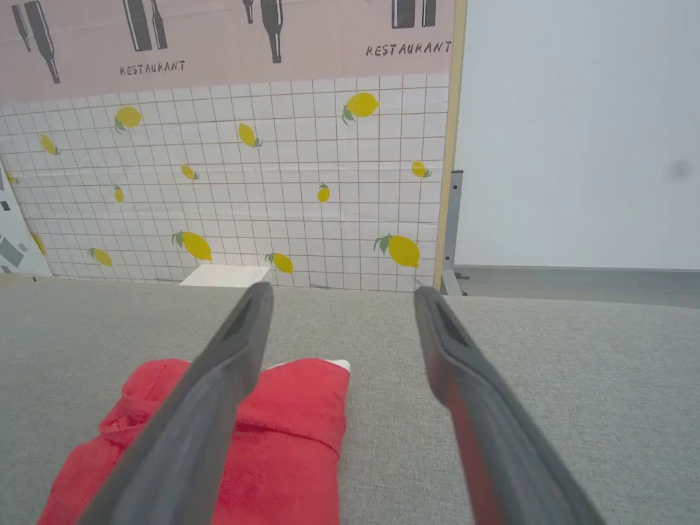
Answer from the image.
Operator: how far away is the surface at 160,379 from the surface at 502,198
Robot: approximately 97.7 cm
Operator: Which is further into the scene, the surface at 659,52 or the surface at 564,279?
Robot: the surface at 564,279
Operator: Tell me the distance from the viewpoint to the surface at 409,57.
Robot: approximately 75.3 cm
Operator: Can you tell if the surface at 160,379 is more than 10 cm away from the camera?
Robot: yes
